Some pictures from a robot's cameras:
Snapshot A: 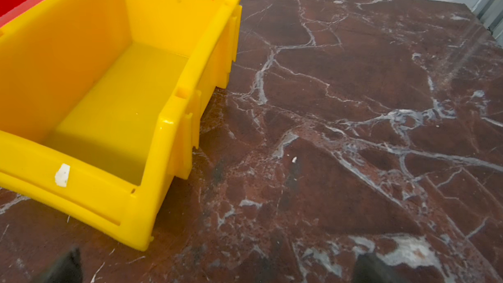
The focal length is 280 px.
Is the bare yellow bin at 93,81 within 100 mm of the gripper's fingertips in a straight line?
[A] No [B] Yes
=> [A] No
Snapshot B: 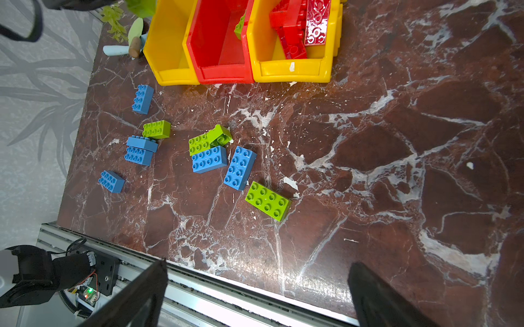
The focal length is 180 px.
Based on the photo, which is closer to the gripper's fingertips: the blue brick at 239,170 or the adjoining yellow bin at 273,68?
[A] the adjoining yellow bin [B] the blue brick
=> [B] the blue brick
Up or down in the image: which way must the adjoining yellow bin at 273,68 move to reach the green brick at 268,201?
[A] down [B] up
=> [A] down
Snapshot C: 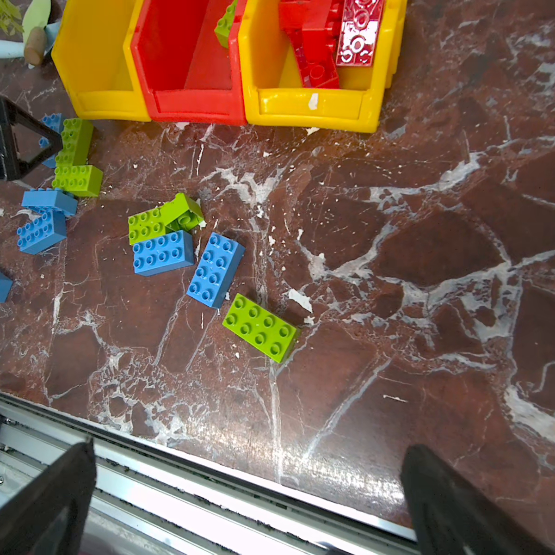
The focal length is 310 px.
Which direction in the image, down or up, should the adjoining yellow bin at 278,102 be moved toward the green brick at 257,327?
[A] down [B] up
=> [A] down
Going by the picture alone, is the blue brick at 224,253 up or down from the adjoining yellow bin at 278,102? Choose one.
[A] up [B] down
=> [B] down
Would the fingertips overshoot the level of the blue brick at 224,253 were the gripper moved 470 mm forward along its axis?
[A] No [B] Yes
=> [B] Yes
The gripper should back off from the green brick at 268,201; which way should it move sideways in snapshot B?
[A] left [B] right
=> [A] left
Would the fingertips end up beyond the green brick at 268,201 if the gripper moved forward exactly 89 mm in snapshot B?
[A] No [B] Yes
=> [A] No
